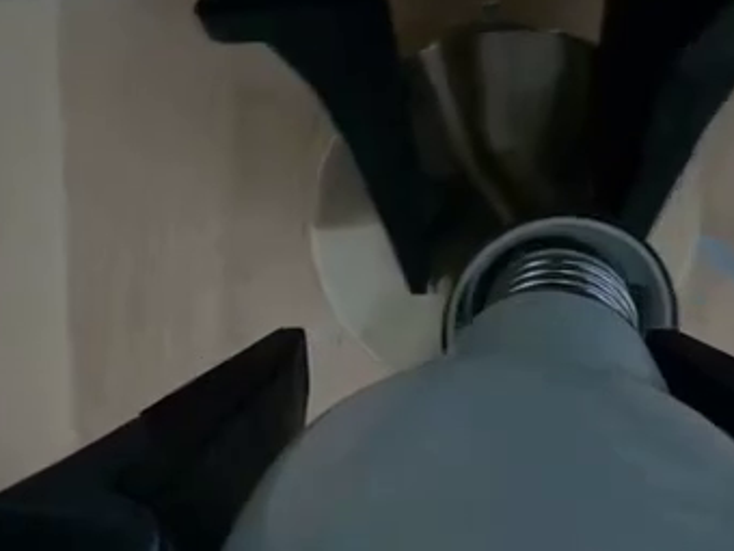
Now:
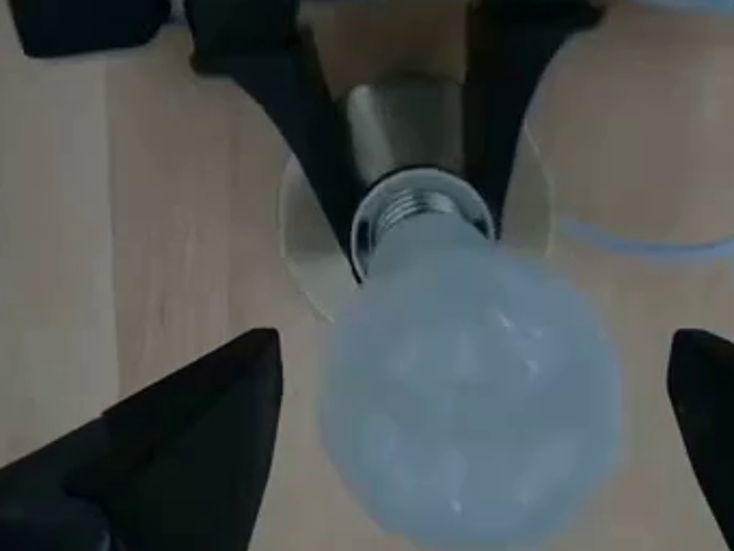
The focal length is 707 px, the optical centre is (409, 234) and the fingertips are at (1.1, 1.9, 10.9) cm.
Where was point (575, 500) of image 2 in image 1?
out of view
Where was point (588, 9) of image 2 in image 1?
out of view
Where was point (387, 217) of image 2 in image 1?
[514, 279]
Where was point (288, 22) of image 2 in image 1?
out of view
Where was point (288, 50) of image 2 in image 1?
[359, 3]
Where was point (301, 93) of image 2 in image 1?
[372, 73]
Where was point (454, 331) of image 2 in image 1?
out of view
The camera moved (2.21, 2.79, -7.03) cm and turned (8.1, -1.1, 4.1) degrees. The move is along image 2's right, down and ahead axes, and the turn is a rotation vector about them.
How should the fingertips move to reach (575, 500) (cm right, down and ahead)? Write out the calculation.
Same point in image 1: out of view, so can't triangulate
Estimated depth ≈ 12.7 cm
Right of the camera = (x - centre x) · depth / focal length = (575 - 409) · 12.7 / 707 = 3.0 cm
Down from the camera = (y - centre y) · depth / focal length = (500 - 234) · 12.7 / 707 = 4.8 cm
From the fingertips = (right, down, depth) - fingertips = (3.0, 4.8, 12.7) - (1.1, 1.9, 10.9) = (1.9, 2.9, 1.8) cm
Between the fingers? no
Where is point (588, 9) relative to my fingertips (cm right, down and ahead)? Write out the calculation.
Same point in image 1: out of view, so can't triangulate
Estimated depth ≈ 18.5 cm
Right of the camera = (x - centre x) · depth / focal length = (588 - 409) · 18.5 / 707 = 4.7 cm
Down from the camera = (y - centre y) · depth / focal length = (9 - 234) · 18.5 / 707 = -5.9 cm
From the fingertips = (right, down, depth) - fingertips = (4.7, -5.9, 18.5) - (1.1, 1.9, 10.9) = (3.6, -7.8, 7.6) cm
Between the fingers? no
